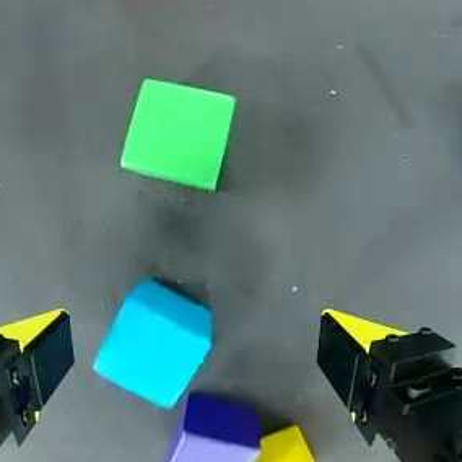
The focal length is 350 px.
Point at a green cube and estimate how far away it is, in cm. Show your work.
Position in the image: (176, 140)
Edges: (166, 180), (189, 87)
Size in the image = sqrt((189 - 166)^2 + (180 - 87)^2) = 96 px
Real size ≈ 2.9 cm
Depth = focal length * real size / size in the image = 350 * 2.9 / 96 = 10.6 cm
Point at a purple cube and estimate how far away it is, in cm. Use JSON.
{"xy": [213, 451], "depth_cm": 9.5}
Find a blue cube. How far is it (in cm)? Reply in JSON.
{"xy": [155, 348], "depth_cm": 9.6}
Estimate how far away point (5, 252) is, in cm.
13.2
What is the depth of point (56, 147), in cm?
13.2
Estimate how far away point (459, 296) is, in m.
0.123
